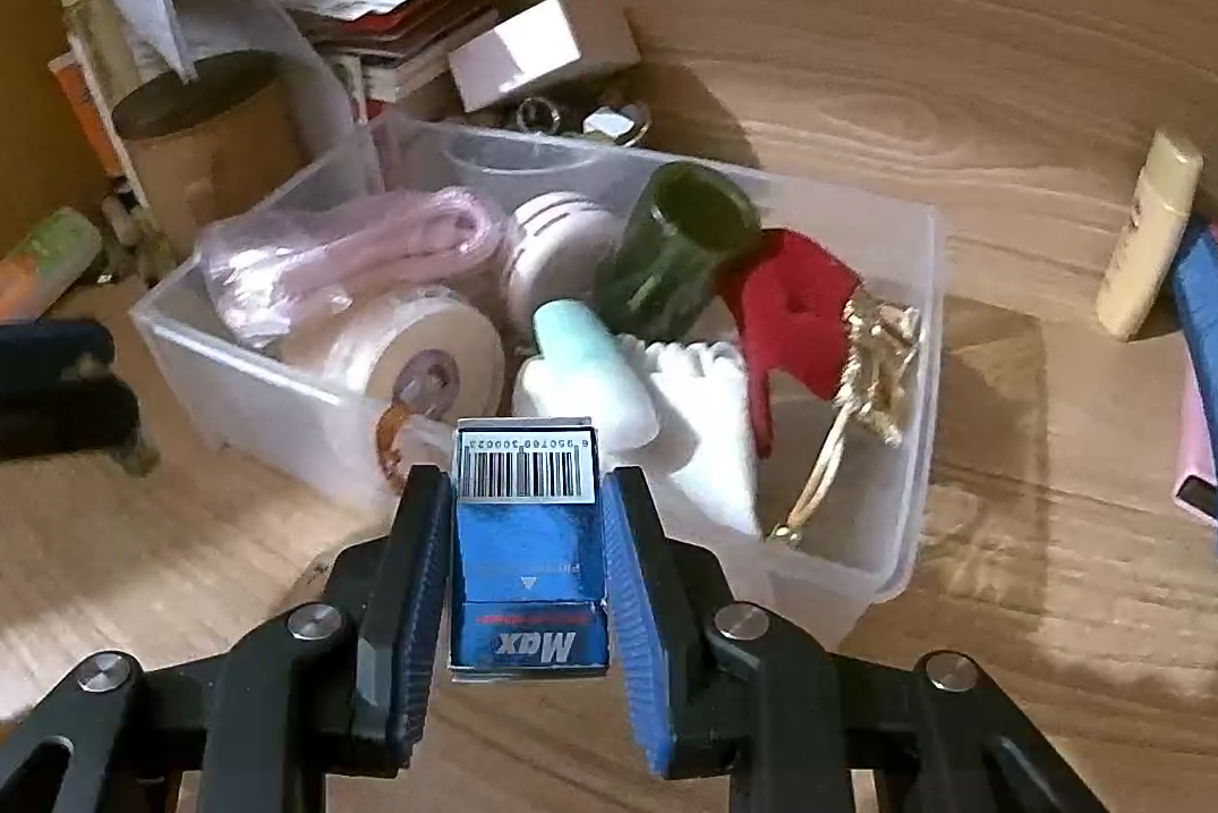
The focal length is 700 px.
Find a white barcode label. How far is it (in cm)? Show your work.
Position in the image: (527, 475)
Edges: (458, 465), (593, 465)
Size in pixels = 593 - 458 = 135 px
Physical size: about 2.4 cm
Distance = focal length * physical size / size in pixels = 700 * 2.4 / 135 = 12.4 cm
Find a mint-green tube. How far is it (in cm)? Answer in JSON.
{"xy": [588, 370], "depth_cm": 20.7}
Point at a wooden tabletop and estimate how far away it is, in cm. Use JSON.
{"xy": [1041, 699], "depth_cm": 14.8}
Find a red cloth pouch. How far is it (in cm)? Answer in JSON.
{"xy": [798, 296], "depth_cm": 19.4}
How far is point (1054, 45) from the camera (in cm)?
23.7
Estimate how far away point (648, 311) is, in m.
0.229
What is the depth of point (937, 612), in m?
0.182
